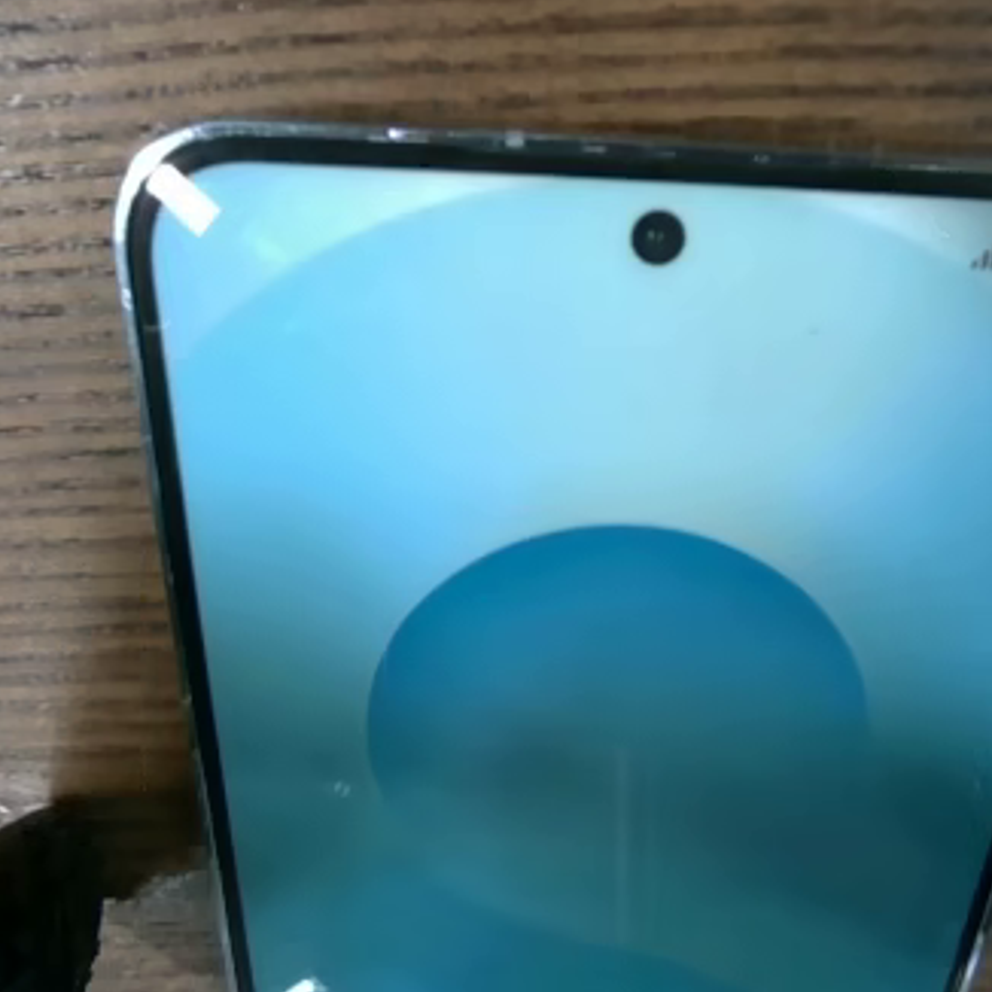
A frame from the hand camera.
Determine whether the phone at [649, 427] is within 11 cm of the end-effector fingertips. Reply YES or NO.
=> YES
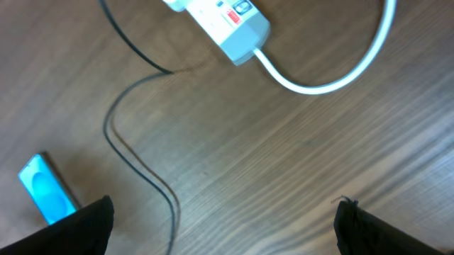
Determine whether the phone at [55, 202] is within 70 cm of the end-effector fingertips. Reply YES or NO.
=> YES
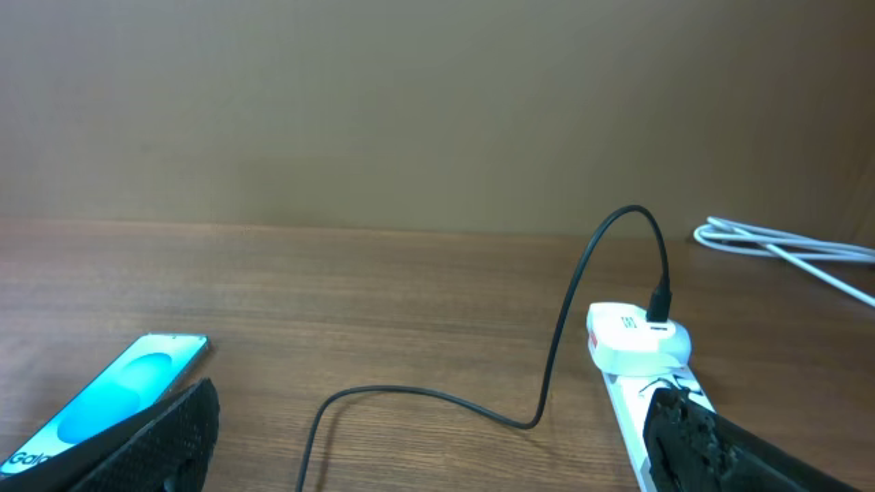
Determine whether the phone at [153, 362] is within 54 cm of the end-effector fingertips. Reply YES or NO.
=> YES
